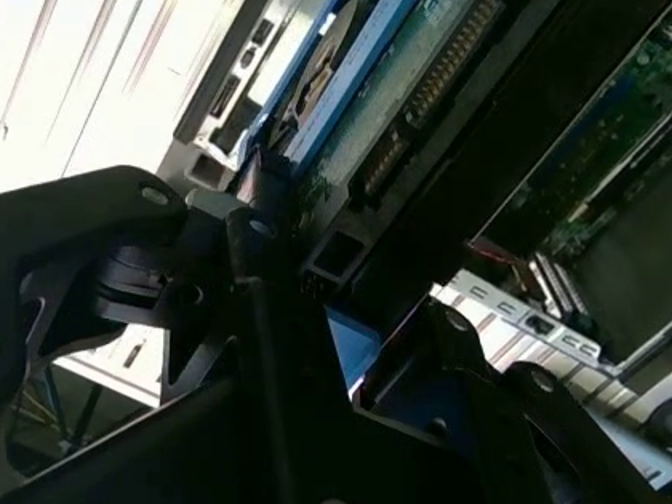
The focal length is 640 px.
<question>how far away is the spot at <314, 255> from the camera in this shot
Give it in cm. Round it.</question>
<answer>13</answer>
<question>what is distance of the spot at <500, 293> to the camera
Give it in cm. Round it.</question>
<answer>41</answer>
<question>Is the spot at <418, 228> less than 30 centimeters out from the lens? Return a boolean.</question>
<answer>True</answer>
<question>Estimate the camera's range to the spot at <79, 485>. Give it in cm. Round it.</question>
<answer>6</answer>
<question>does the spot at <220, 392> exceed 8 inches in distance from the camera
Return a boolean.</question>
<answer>False</answer>
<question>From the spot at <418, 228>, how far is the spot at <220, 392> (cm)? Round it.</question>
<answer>6</answer>
